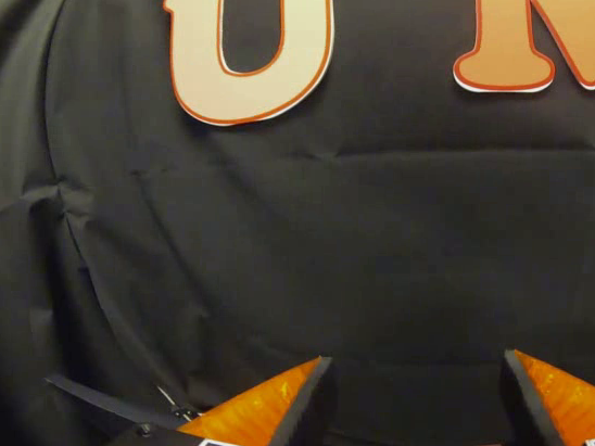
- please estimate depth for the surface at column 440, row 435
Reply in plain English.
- Looks like 0.606 meters.
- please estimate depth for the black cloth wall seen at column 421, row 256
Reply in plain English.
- Looks like 0.466 meters.
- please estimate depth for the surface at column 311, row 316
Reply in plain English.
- Looks like 0.589 meters.
